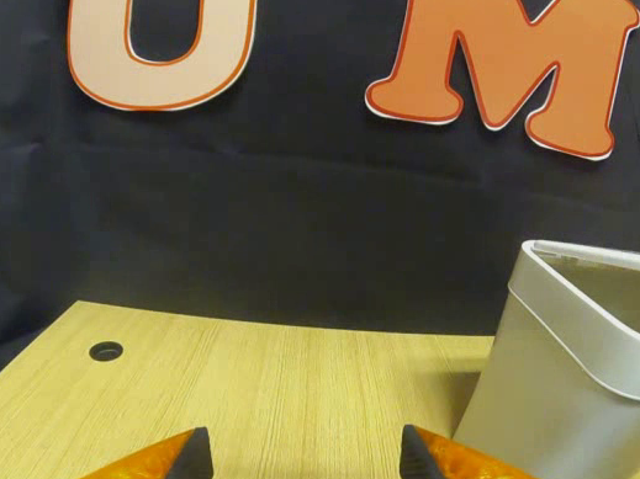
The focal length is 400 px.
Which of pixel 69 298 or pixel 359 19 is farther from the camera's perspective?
pixel 69 298

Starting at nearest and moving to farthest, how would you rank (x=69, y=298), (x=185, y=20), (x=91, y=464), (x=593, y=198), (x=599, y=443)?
(x=599, y=443)
(x=91, y=464)
(x=185, y=20)
(x=593, y=198)
(x=69, y=298)

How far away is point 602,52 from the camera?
1.232 feet

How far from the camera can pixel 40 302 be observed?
574 millimetres

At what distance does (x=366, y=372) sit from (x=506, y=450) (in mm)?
279

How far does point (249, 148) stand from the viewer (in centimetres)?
48.1

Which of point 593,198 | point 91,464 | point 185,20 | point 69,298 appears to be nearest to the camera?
point 91,464

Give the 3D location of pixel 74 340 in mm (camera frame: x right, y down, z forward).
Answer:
(-399, 179, 533)

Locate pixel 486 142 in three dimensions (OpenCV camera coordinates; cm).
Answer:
(21.4, -14.5, 46.5)

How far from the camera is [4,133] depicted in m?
0.446

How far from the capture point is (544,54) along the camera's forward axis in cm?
39.3

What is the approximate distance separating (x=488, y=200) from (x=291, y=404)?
16.14 inches

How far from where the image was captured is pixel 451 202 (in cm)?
50.8

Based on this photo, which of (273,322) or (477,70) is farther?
(273,322)

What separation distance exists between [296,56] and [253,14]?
0.081 m

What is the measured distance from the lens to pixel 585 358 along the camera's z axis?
0.217 meters

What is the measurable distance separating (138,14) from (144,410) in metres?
0.584

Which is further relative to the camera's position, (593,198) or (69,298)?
(69,298)

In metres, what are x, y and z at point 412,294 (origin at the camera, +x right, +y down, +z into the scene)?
(0.142, 0.095, 0.585)

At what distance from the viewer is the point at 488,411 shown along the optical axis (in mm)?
352

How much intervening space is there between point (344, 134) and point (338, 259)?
0.200 meters

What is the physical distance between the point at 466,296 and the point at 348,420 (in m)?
0.283

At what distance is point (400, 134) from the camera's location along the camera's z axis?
46.7 centimetres
